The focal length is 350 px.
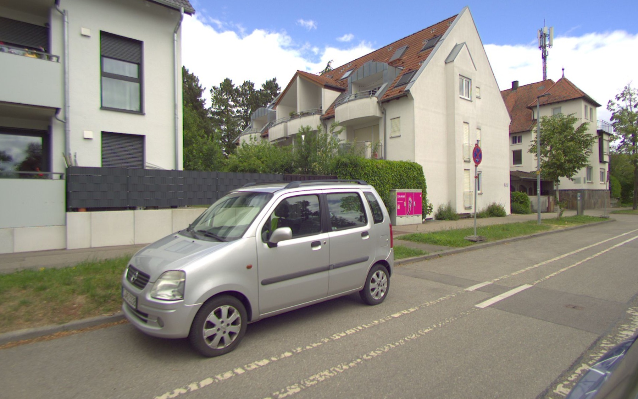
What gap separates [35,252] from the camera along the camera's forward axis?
7979mm

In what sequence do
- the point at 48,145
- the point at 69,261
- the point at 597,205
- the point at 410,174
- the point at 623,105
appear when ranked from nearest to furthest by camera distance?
the point at 69,261 → the point at 48,145 → the point at 410,174 → the point at 623,105 → the point at 597,205

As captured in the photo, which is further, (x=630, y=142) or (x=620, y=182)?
(x=620, y=182)

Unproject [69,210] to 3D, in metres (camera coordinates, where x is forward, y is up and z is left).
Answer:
(8.76, -0.26, 6.21)

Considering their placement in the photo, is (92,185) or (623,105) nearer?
(92,185)

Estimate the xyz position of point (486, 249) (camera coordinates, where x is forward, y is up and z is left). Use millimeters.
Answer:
(9716, -1322, -4618)

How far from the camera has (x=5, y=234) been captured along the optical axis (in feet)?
26.4

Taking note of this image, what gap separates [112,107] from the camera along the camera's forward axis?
10435 mm

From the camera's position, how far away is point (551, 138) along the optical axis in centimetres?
1965

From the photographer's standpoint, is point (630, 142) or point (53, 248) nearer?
point (53, 248)

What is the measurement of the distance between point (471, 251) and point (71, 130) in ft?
37.1

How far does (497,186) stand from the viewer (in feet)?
78.8

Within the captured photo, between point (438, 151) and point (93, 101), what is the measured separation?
16.2 metres

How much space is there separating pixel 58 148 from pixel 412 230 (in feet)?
37.6

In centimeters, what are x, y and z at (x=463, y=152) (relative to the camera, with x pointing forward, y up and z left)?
(2024, 259, -833)

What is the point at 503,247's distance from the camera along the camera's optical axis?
1018cm

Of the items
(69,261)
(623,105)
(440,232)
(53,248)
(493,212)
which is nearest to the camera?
(69,261)

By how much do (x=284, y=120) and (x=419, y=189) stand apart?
41.4ft

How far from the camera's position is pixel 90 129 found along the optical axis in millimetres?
9886

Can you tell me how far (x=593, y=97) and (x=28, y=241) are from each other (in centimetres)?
4517

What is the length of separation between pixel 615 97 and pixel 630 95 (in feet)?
3.58

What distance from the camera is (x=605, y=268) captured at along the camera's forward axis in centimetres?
727

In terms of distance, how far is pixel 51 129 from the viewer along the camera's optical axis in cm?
941
